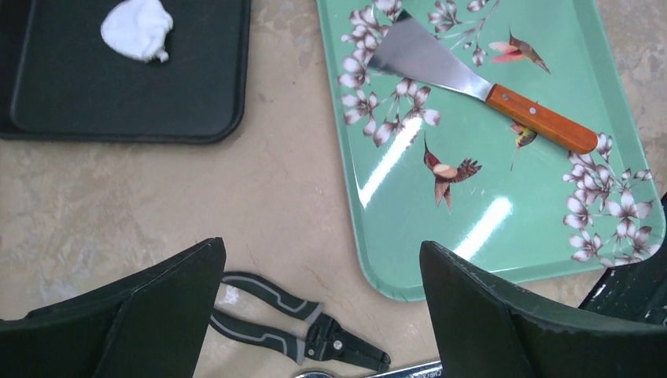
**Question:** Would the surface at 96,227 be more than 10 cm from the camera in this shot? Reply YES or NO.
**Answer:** YES

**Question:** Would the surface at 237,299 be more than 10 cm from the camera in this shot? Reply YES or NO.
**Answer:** YES

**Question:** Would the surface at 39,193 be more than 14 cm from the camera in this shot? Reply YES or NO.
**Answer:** YES

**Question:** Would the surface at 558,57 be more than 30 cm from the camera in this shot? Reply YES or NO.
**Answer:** YES

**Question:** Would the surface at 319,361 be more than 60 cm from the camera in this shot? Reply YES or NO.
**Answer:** NO

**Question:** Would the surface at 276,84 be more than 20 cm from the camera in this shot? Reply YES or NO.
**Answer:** YES

